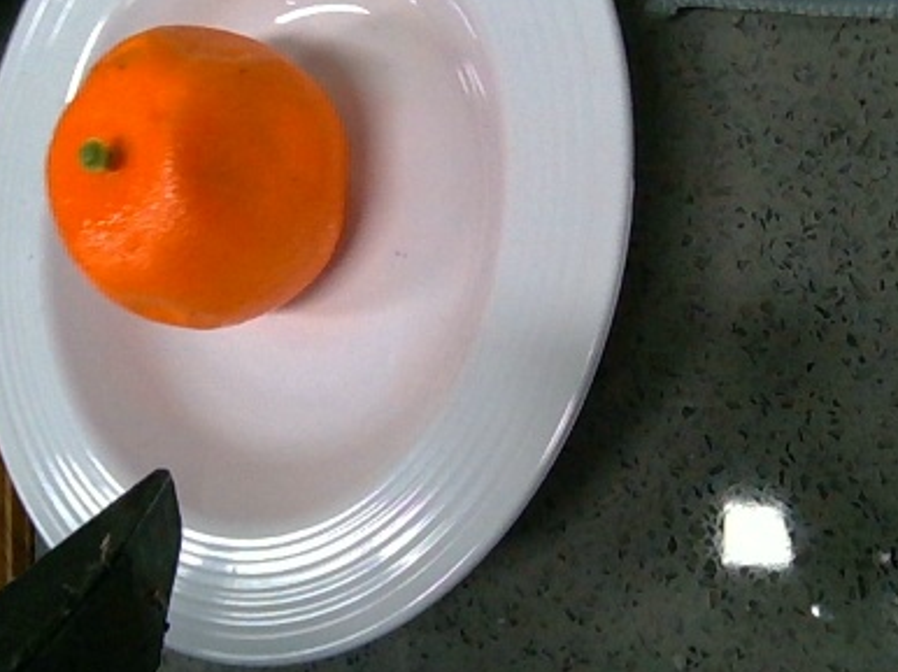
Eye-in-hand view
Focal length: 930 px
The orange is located 13.1 cm from the end effector's fingertips.
